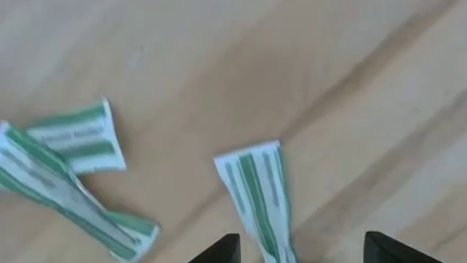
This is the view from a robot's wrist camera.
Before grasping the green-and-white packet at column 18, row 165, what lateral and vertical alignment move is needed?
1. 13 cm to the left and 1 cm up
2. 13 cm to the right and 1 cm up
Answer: 1.
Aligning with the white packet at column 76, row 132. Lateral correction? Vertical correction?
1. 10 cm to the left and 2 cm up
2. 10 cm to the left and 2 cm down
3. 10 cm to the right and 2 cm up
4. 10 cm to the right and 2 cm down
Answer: 1.
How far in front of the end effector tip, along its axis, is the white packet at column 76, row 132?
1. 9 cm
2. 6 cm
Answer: 2.
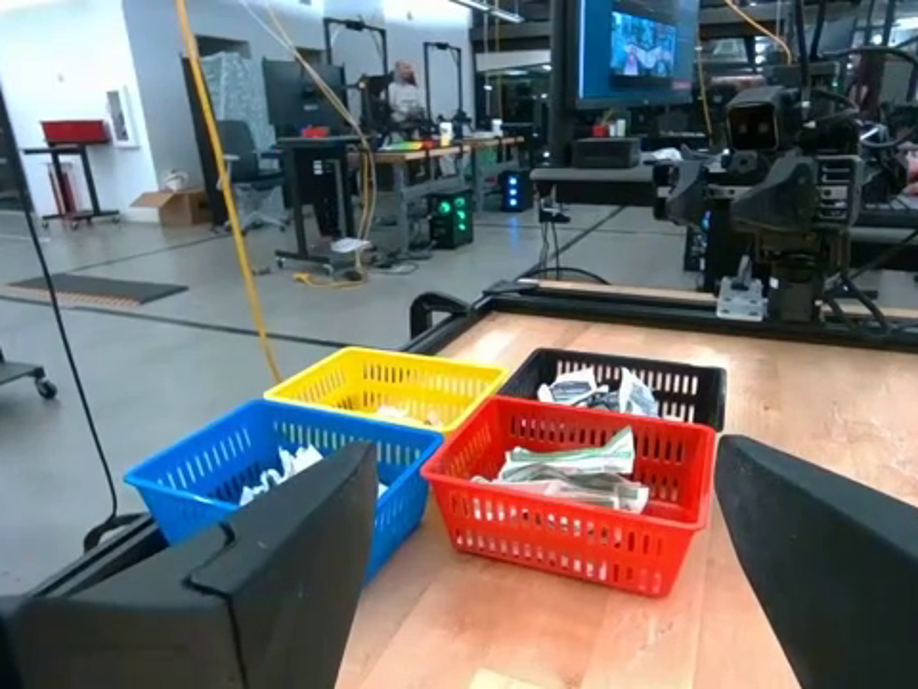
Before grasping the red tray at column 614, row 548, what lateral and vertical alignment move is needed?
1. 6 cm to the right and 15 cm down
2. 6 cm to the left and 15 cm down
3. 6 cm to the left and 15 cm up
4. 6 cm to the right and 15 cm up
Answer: 1.
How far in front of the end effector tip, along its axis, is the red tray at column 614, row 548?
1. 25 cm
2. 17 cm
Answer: 2.
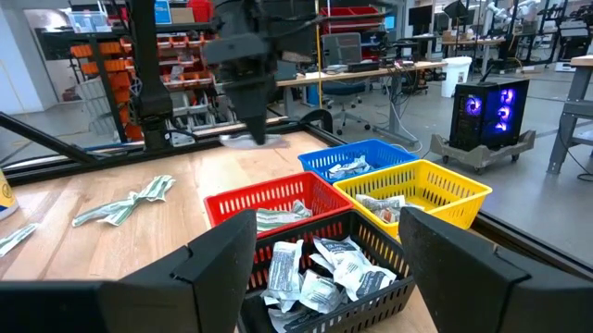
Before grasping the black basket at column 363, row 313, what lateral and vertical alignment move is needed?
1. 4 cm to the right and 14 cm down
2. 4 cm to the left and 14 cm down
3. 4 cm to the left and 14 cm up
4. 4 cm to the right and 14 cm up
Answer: 1.
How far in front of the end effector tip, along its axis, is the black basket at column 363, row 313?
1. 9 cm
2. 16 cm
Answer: 1.
